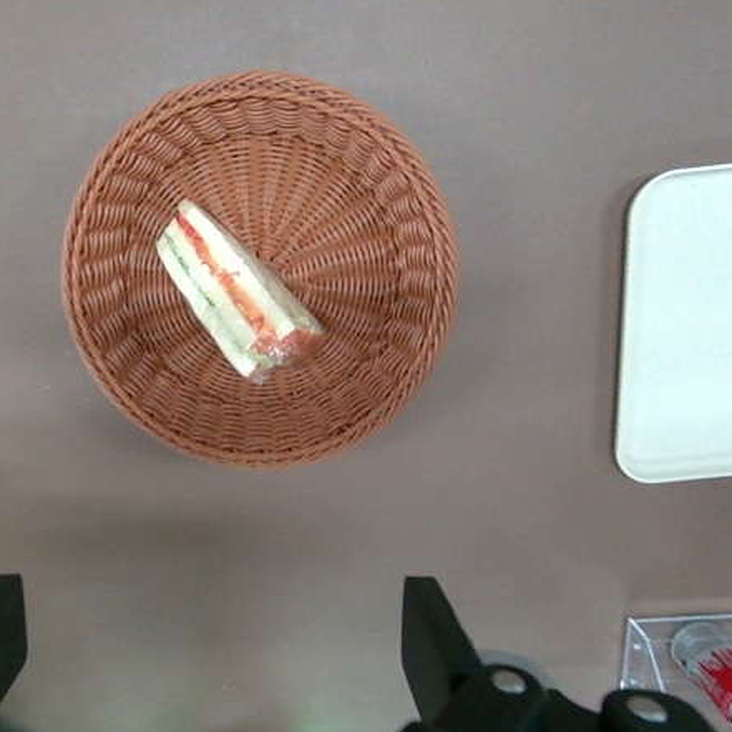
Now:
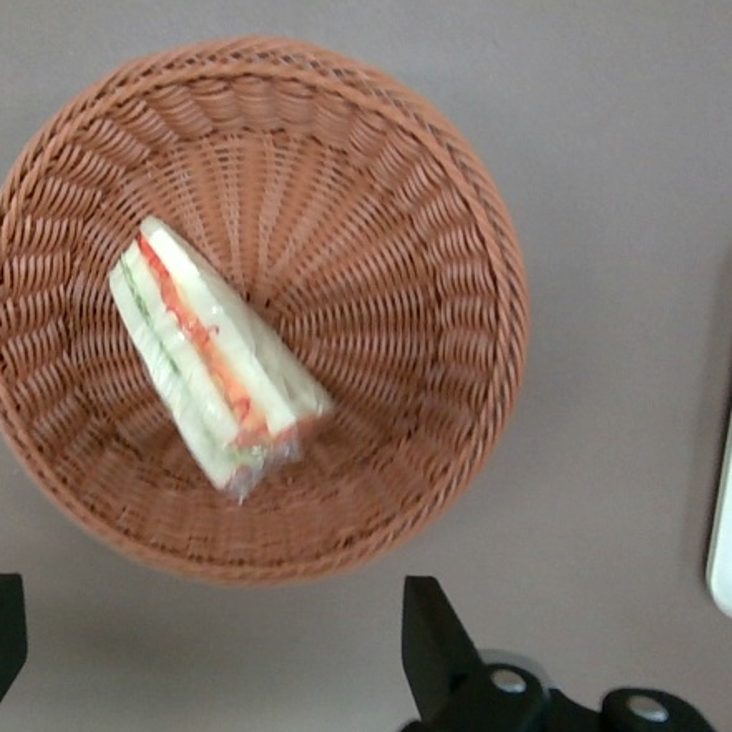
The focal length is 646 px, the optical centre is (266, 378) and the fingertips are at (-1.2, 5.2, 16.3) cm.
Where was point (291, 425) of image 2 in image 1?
[292, 331]
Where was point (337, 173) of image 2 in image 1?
[317, 162]
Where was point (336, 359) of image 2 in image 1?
[324, 298]
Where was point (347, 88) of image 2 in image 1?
[320, 103]
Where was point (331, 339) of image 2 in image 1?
[319, 283]
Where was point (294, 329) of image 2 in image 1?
[292, 277]
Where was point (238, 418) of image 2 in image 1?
[256, 329]
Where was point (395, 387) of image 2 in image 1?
[369, 317]
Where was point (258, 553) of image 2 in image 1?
[273, 444]
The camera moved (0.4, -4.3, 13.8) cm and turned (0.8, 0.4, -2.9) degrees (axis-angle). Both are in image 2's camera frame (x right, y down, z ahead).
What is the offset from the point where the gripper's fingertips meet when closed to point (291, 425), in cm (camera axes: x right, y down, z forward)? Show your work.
Match in image 1: (292, 331)
Lens distortion: small
With the camera's turn undone = (292, 331) rotated by (-0.8, -0.4, 2.9) degrees = (290, 341)
Disparity in y = 341 - 425 = -84 px
Pixels from centre = 341 - 378 = -37 px
Depth = (focal length × move down - pixels from centre × move ahead) / disparity = (646 × (-4.3) - (-37) × 13.8) / (-84) = (-2777.8 - (-510.6)) / (-84) = -2267.2 / (-84) = 27.0 cm
Right of the camera = (x - centre x) × depth / focal length = (291 - 266) × 27.0 / 646 = 1.0 cm
Down from the camera = (y - centre y) × depth / focal length = (425 - 378) × 27.0 / 646 = 2.0 cm
From the fingertips = (right, down, depth) - fingertips = (1.0, 2.0, 27.0) - (-1.2, 5.2, 16.3) = (2.2, -3.2, 10.7) cm
Between the fingers? no
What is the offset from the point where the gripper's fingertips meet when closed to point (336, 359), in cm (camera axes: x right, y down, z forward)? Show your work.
Match in image 1: (324, 298)
Lens distortion: small
With the camera's turn undone = (324, 298) rotated by (-0.8, -0.4, 2.9) degrees = (323, 310)
Disparity in y = 310 - 359 = -49 px
Pixels from centre = 310 - 378 = -68 px
Depth = (focal length × move down - pixels from centre × move ahead) / disparity = (646 × (-4.3) - (-68) × 13.8) / (-49) = (-2777.8 - (-938.4)) / (-49) = -1839.4 / (-49) = 37.5 cm
Right of the camera = (x - centre x) × depth / focal length = (336 - 266) × 37.5 / 646 = 4.1 cm
Down from the camera = (y - centre y) × depth / focal length = (359 - 378) × 37.5 / 646 = -1.1 cm
From the fingertips = (right, down, depth) - fingertips = (4.1, -1.1, 37.5) - (-1.2, 5.2, 16.3) = (5.3, -6.3, 21.2) cm
Between the fingers? no
